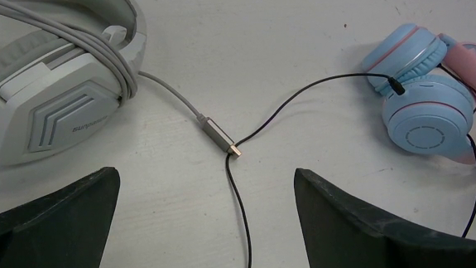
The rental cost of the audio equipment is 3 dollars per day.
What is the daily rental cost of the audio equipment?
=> The daily rental cost of the audio equipment is 3 dollars.
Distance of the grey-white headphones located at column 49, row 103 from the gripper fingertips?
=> Measured from the fingertips, the grey-white headphones located at column 49, row 103 is 0.121 m away.
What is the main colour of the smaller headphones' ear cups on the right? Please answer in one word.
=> Blue
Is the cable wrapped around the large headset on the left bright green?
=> No, it is grey.
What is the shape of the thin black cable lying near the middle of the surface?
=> The cable is long, thin and curved.
